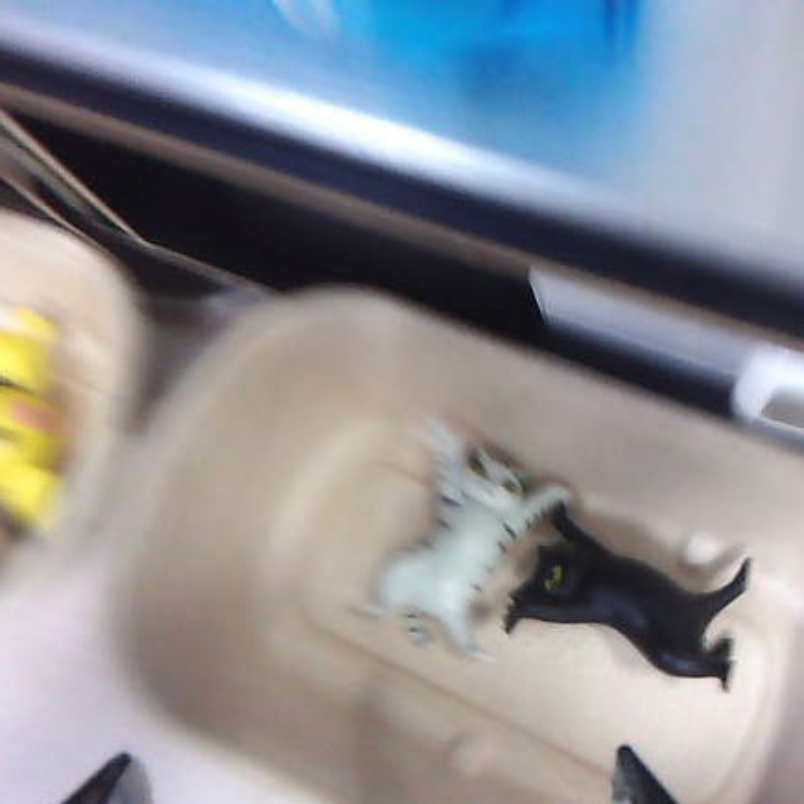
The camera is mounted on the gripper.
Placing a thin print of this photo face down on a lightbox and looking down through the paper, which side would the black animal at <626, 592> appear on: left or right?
left
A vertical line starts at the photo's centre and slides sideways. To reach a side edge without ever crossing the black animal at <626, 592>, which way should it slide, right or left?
left
